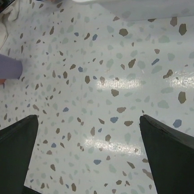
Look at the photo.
<question>I need to know: is the bin at 144,0 over 45 cm from the camera?</question>
<answer>nope</answer>
<question>Estimate how far from the lens point 128,116 is. (in cm) A rough figure will do.</question>
<answer>The camera is 36 cm from point 128,116.</answer>
<question>If I drew a straight line from the bin at 144,0 to point 141,166, how long would it be, in cm? A rough figure will do.</question>
<answer>roughly 28 cm</answer>
<question>Quick one: depth of point 135,41, in cm? A rough figure will do.</question>
<answer>About 36 cm.</answer>
